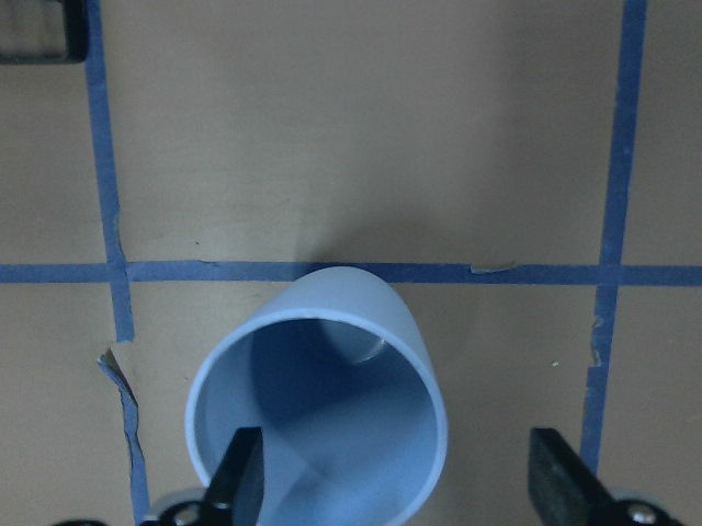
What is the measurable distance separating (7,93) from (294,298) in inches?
7.34

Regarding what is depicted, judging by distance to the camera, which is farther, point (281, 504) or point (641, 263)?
point (641, 263)

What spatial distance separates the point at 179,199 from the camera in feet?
0.81

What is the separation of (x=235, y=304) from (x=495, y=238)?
0.433 feet

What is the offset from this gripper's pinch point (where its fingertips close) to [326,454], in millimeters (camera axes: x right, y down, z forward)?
(-23, 17, 40)

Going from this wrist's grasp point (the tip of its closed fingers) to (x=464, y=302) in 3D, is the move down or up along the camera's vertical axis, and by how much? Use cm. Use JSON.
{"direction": "up", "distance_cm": 3.9}

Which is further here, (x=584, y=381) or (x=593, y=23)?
(x=584, y=381)

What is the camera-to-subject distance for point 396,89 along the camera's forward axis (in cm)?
22.9

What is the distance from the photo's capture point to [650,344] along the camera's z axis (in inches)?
9.68

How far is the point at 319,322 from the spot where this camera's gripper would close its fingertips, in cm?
10.0

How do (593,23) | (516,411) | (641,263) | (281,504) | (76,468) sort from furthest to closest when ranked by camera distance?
1. (76,468)
2. (516,411)
3. (641,263)
4. (593,23)
5. (281,504)

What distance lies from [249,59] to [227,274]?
0.335ft

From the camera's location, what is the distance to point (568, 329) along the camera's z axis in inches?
9.73

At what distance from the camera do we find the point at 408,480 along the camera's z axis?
0.544 ft

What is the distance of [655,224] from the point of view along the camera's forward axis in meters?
0.23

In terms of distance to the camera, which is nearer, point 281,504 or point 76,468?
point 281,504

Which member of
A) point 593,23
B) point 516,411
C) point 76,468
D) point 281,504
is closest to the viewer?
point 281,504

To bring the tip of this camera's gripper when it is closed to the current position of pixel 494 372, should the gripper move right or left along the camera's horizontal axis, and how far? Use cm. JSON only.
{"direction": "right", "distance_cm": 5.8}

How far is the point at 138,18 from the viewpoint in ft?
0.76

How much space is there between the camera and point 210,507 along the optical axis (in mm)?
108

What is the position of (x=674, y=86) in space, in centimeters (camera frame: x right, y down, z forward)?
(13.9, -7.8, 22.0)

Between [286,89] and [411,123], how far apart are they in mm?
59

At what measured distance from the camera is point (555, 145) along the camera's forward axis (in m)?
0.23

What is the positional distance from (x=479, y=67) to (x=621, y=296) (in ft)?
0.41

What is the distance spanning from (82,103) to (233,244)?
97 millimetres

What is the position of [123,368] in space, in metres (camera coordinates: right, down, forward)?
(-0.122, 0.055, 0.270)

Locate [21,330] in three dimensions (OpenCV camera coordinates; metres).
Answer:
(-0.177, 0.035, 0.270)
